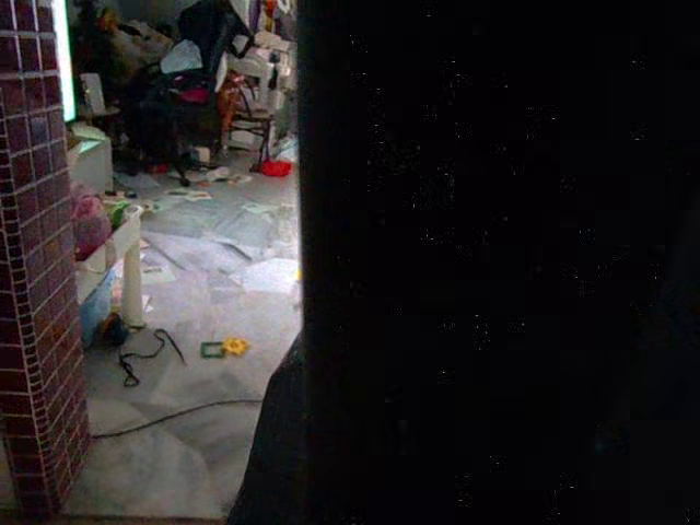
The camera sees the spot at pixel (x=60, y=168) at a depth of 719 millimetres.
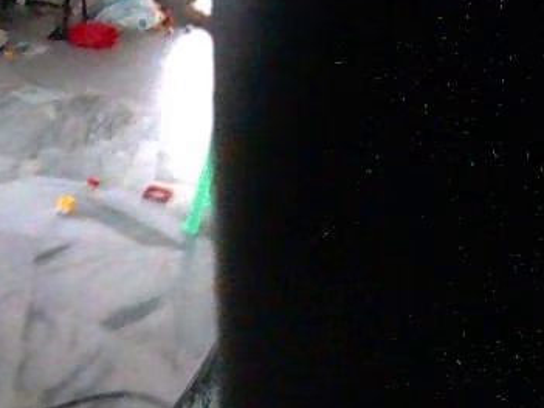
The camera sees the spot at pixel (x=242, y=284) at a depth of 52 millimetres.
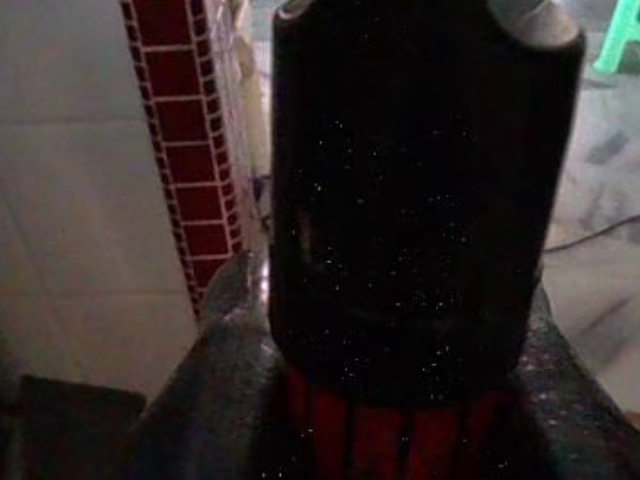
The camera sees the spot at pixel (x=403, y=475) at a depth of 65 millimetres.
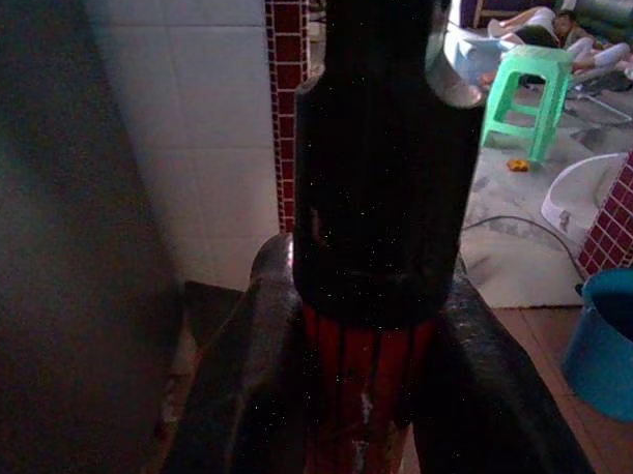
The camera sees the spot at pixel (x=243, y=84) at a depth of 797 millimetres.
